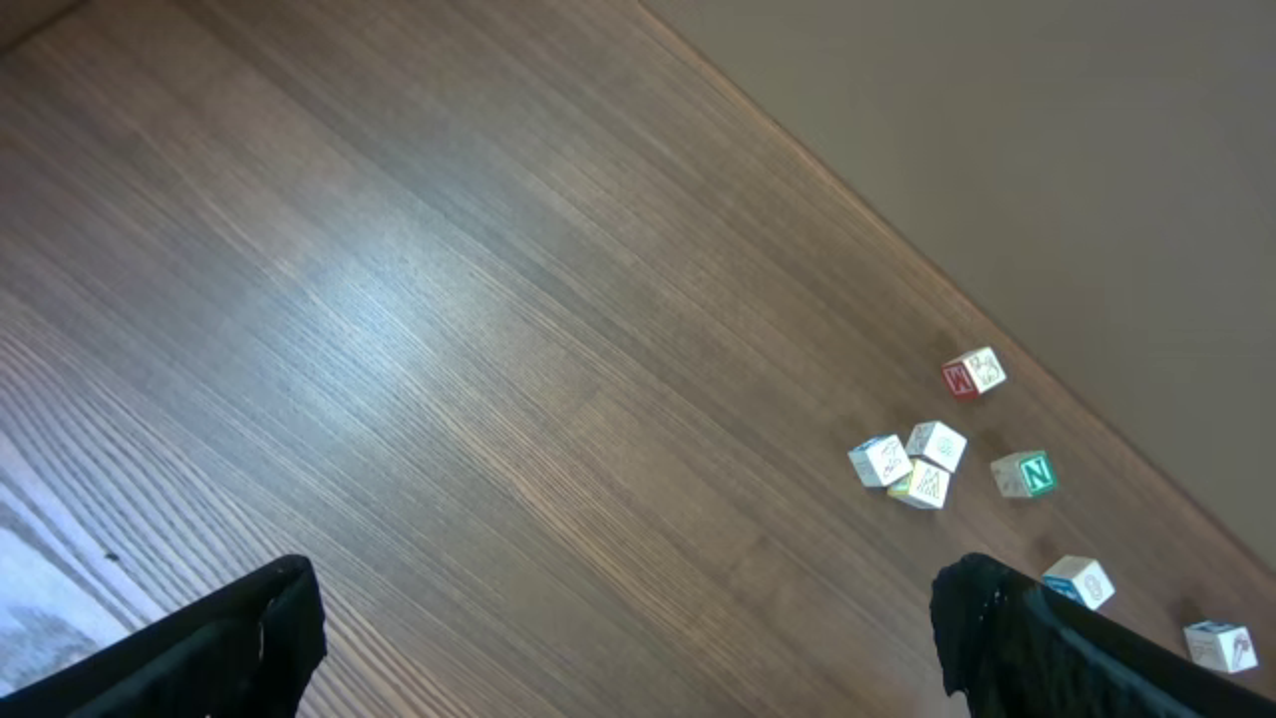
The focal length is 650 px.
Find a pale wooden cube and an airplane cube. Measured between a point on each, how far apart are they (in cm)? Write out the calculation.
Pale wooden cube: pixel (1073, 577), depth ≈ 50.5 cm
Airplane cube: pixel (938, 441), depth ≈ 50.2 cm
Gap across the image ≈ 15.4 cm
Depth gap = 50.5 - 50.2 = 0.3 cm
Straight-line distance = √(gap across the image² + depth gap²) = √(15.4² + 0.3²) = 15.4 cm
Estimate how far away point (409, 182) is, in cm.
49.2
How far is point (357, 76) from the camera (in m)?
0.503
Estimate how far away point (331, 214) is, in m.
0.475
